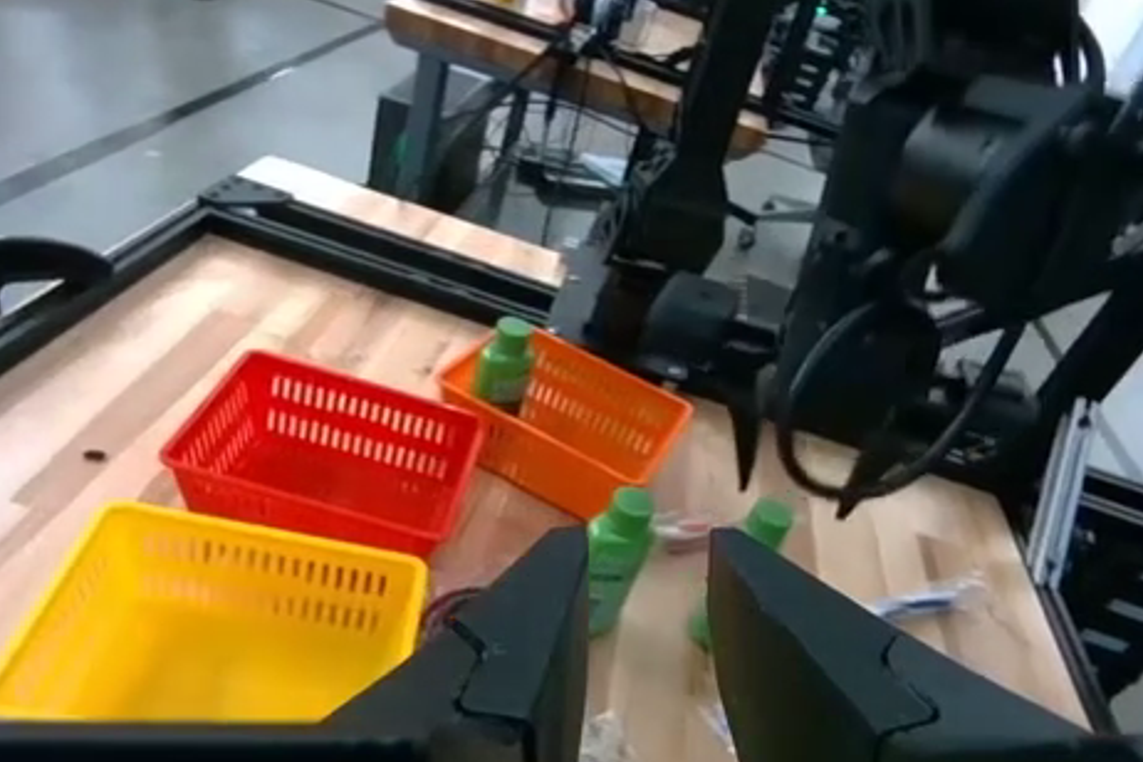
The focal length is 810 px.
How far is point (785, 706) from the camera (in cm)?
7.6
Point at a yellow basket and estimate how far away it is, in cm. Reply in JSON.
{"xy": [209, 617], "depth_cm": 39.5}
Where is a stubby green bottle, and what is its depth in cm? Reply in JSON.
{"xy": [505, 362], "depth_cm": 50.9}
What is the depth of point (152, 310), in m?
0.579
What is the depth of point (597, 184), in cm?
285.2
